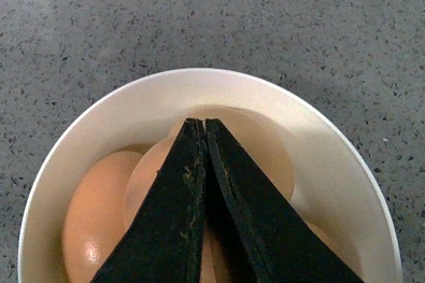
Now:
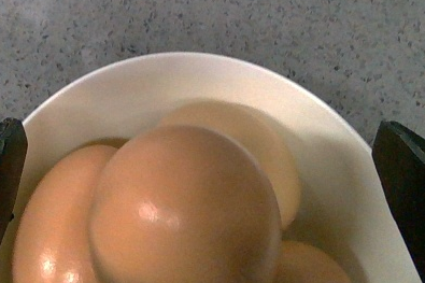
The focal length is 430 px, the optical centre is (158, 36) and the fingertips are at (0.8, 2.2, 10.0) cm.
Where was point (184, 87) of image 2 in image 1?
[191, 97]
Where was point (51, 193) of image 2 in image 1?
[88, 194]
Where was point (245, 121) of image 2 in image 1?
[246, 123]
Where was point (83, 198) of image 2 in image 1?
[116, 196]
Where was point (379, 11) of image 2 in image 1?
[358, 13]
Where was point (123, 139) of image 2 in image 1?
[143, 144]
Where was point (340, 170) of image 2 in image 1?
[327, 159]
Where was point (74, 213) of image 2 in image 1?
[110, 209]
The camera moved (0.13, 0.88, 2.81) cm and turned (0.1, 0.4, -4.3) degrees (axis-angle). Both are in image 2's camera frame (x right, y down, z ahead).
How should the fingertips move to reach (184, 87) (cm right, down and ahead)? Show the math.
Match in image 1: (191, 97)
Lens distortion: small
With the camera's turn undone = (191, 97) rotated by (-0.1, -0.4, 4.3) degrees = (183, 100)
Disparity in y = 100 − 87 = 13 px
Pixels from centre = 100 − 36 = 64 px
Depth = (focal length × move down − pixels from centre × move ahead) ÷ disparity = (430 × 0.88 − 64 × 2.81) ÷ 13 = (378.4 − 179.84) ÷ 13 = 198.56 ÷ 13 = 15.3 cm
Right of the camera = (x − centre x) × depth ÷ focal length = (184 − 158) × 15.3 ÷ 430 = 0.9 cm
Down from the camera = (y − centre y) × depth ÷ focal length = (87 − 36) × 15.3 ÷ 430 = 1.8 cm
From the fingertips = (right, down, depth) − fingertips = (0.9, 1.8, 15.3) − (0.8, 2.2, 10.0) = (0.1, -0.4, 5.3) cm
Between the fingers? no
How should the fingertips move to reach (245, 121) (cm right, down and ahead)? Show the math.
Match in image 1: (246, 123)
Lens distortion: small
With the camera's turn undone = (246, 123) rotated by (-0.1, -0.4, 4.3) degrees = (236, 130)
Disparity in x = 236 − 245 = -9 px, too small to triangulate
Depth by eye ≈ 13.4 cm
Right of the camera = (x − centre x) × depth ÷ focal length = (245 − 158) × 13.4 ÷ 430 = 2.7 cm
Down from the camera = (y − centre y) × depth ÷ focal length = (121 − 36) × 13.4 ÷ 430 = 2.6 cm
From the fingertips = (right, down, depth) − fingertips = (2.7, 2.6, 13.4) − (0.8, 2.2, 10.0) = (1.9, 0.4, 3.4) cm
Between the fingers? no
